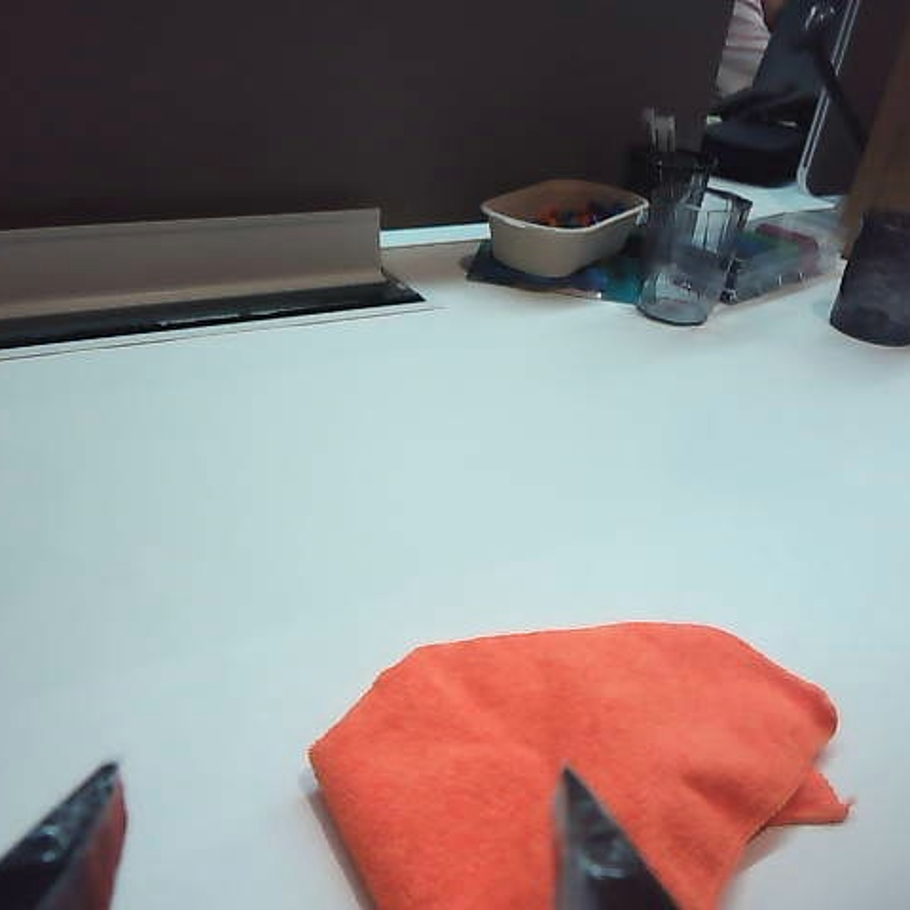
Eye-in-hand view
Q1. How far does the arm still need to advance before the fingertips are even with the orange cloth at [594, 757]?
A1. 15.8 cm

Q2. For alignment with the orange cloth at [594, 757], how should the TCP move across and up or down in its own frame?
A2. right by 7.1 cm, down by 16.9 cm

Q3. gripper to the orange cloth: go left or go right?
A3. right

